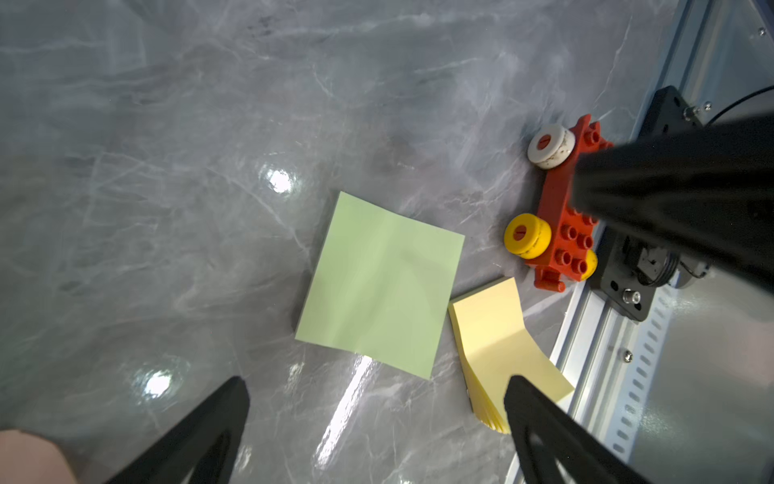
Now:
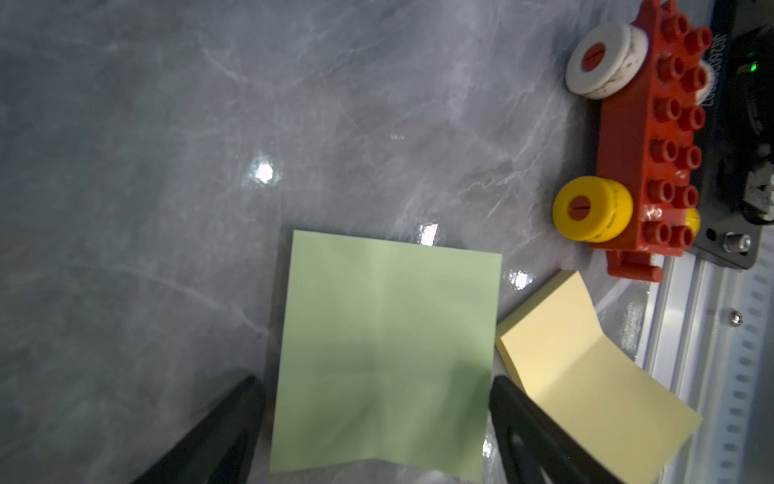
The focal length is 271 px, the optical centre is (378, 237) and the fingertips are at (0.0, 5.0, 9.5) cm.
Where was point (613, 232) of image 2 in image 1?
[537, 251]
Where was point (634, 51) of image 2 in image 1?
[565, 144]
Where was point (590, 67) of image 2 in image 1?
[541, 148]
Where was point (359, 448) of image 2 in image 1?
[354, 343]
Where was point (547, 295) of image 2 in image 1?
[490, 286]
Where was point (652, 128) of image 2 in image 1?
[570, 193]
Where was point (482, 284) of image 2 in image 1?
[447, 254]
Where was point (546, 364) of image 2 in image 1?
[480, 335]
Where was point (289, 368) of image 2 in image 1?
[319, 277]
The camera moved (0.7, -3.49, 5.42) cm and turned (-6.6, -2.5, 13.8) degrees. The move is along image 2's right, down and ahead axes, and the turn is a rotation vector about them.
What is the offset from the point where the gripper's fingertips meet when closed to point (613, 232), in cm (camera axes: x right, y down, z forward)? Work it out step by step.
Same point in image 1: (537, 251)
Lens distortion: small
With the camera's turn undone = (537, 251) rotated by (6.6, 2.5, -13.8) degrees = (550, 179)
Shift in x = 550 − 613 = -63 px
Pixels from centre = 550 − 378 = 172 px
Depth = (focal length × move right − pixels from centre × move ahead) / shift = (271 × 0.7 − 172 × 5.42) / (-63) = (189.7 − 932.24) / (-63) = -742.54 / (-63) = 11.8 cm
Right of the camera = (x − centre x) × depth / focal length = (613 − 378) × 11.8 / 271 = 10.2 cm
Down from the camera = (y − centre y) × depth / focal length = (232 − 237) × 11.8 / 271 = -0.2 cm
From the fingertips = (right, down, depth) − fingertips = (10.2, -0.2, 11.8) − (0.0, 5.0, 9.5) = (10.2, -5.2, 2.3) cm
Would the fingertips close on that exact spot? no
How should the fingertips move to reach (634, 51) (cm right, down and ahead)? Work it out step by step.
Same point in image 1: (565, 144)
Lens distortion: small
With the camera's turn undone = (565, 144) rotated by (6.6, 2.5, -13.8) degrees = (560, 56)
Shift in x = 560 − 634 = -74 px
Pixels from centre = 560 − 378 = 182 px
Depth = (focal length × move right − pixels from centre × move ahead) / shift = (271 × 0.7 − 182 × 5.42) / (-74) = (189.7 − 986.44) / (-74) = -796.74 / (-74) = 10.8 cm
Right of the camera ≈ 10.2 cm
Down from the camera ≈ -7.0 cm
From the fingertips = (right, down, depth) − fingertips = (10.2, -7.0, 10.8) − (0.0, 5.0, 9.5) = (10.2, -12.0, 1.3) cm
Would the fingertips close on that exact spot? no
